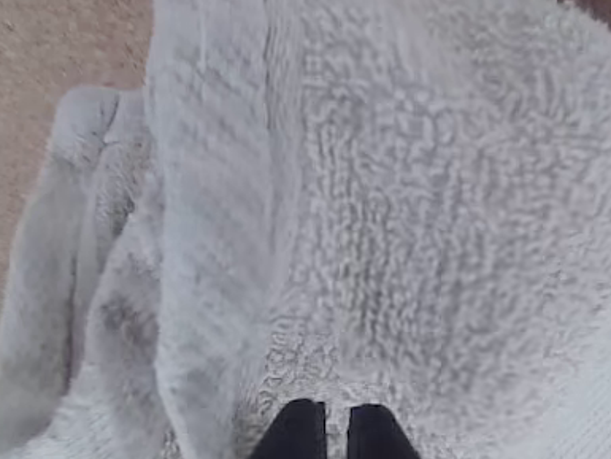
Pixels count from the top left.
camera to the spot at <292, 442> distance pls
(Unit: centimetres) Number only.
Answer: 8.0
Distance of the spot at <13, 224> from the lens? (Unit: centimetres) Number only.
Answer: 18.6
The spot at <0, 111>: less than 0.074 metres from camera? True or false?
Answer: False
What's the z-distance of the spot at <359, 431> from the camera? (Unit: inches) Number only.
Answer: 3.3
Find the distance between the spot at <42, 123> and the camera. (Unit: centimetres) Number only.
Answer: 17.9
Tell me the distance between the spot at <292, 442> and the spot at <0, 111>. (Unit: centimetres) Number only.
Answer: 12.9
